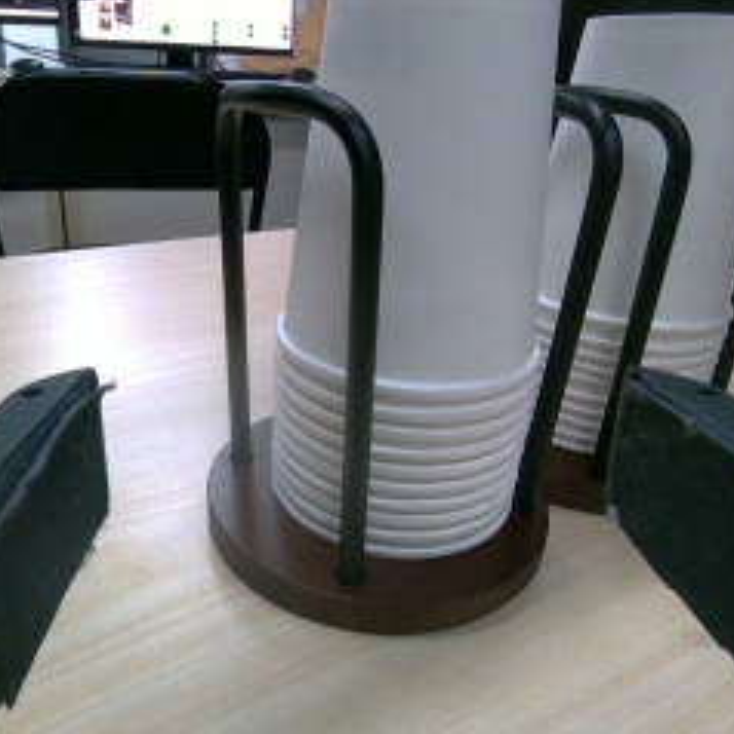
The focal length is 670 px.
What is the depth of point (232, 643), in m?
0.170
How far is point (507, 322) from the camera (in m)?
0.166
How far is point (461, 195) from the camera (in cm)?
15.0
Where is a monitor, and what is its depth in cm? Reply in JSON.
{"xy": [186, 26], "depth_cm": 172.9}
